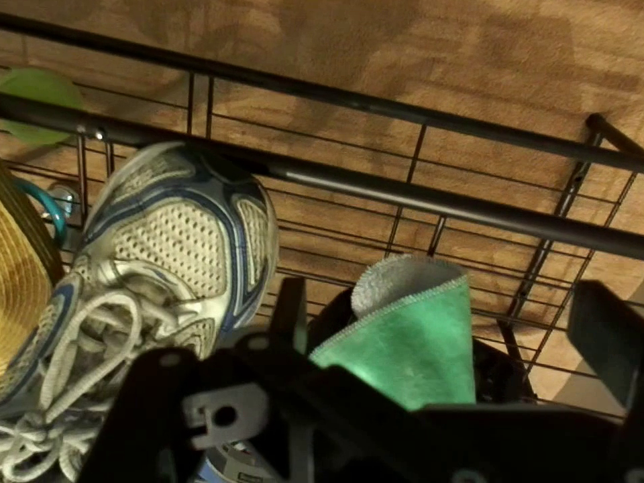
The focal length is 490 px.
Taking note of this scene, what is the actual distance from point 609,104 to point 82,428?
56.2 cm

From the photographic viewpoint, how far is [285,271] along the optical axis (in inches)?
26.25

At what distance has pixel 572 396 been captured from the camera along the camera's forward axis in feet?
2.389

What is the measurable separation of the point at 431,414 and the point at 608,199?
22.64 inches

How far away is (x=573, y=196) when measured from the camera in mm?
561

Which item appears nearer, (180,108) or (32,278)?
(32,278)

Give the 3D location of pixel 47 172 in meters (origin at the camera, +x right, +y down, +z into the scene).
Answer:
(-0.341, -0.087, 0.630)

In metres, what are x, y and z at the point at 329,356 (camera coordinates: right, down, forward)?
(0.004, 0.062, 0.263)

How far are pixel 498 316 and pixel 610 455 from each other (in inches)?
23.97

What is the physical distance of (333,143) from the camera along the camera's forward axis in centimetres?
57.2

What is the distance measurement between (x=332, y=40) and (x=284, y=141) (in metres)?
0.125

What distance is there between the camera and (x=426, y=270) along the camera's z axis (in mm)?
274

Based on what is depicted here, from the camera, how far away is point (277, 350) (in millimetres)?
113

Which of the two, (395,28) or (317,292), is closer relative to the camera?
(395,28)

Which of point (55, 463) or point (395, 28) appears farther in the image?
point (395, 28)

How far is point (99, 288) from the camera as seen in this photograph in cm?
24.4

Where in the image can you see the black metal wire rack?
[394,191]

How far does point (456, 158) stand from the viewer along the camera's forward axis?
566mm
